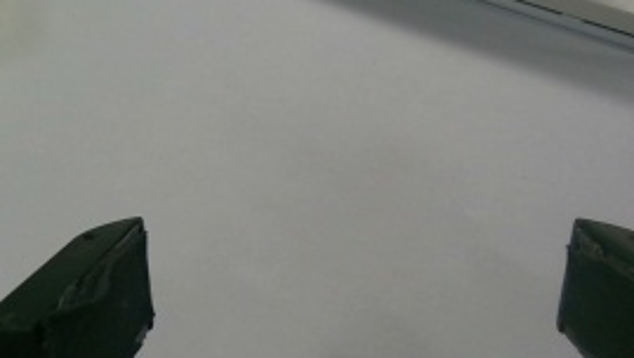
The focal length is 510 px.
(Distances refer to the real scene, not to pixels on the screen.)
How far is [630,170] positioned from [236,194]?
149mm

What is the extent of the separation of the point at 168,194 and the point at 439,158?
10.6cm

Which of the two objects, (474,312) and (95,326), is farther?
(474,312)

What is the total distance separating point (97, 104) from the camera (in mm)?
229

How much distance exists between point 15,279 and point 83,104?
0.284ft

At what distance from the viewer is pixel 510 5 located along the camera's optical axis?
0.253 m

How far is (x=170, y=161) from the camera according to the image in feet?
0.680

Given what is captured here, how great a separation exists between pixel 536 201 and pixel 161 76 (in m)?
0.170

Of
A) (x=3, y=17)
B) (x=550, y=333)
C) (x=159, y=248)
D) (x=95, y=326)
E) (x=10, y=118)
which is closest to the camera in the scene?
(x=95, y=326)

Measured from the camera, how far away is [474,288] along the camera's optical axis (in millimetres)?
169

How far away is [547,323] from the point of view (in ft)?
0.526

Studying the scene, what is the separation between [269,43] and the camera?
251 millimetres

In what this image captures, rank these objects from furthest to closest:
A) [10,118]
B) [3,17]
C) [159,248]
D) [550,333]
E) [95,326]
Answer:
[3,17] > [10,118] > [159,248] > [550,333] > [95,326]

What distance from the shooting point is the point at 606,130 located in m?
0.207

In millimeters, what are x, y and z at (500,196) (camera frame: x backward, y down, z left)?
(-190, 7, -68)

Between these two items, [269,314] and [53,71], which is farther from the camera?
[53,71]

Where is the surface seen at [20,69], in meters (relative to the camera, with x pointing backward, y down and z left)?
(-0.246, -0.052, 0.142)

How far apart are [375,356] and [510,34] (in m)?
0.169

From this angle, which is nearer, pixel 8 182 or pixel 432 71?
pixel 8 182

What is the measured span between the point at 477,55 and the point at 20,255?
0.679ft

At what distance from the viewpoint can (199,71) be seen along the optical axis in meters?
0.240

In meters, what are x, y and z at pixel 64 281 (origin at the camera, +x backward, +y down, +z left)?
(-0.072, 0.015, 0.036)

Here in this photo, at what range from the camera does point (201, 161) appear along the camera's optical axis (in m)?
0.207
